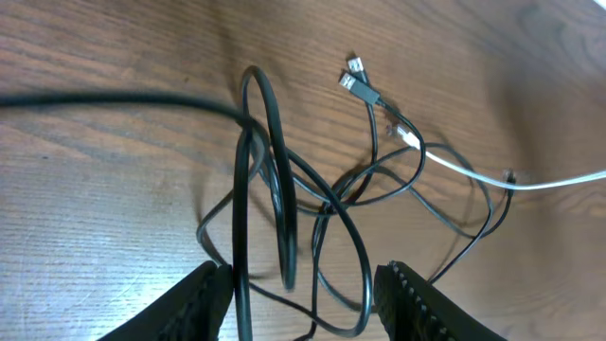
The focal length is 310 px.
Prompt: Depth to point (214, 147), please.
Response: 10.0 inches

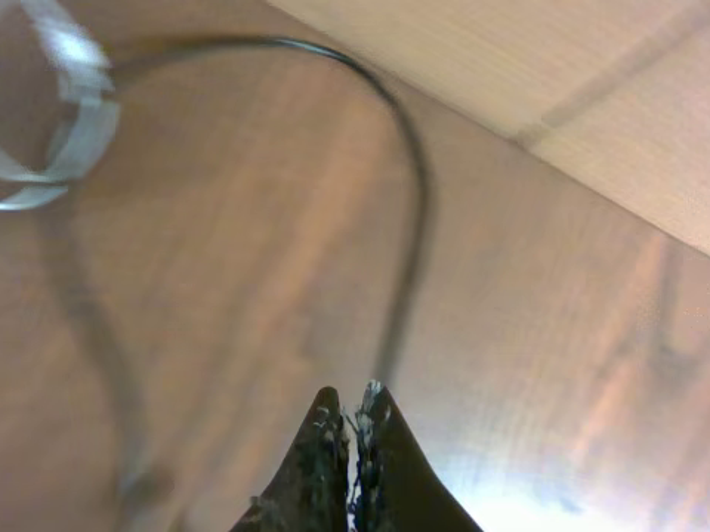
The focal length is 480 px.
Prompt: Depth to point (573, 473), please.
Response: 11.0 inches

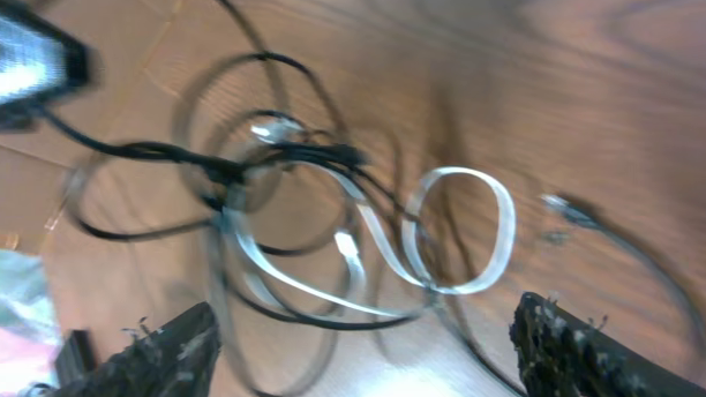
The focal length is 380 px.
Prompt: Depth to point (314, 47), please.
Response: 19.1 inches

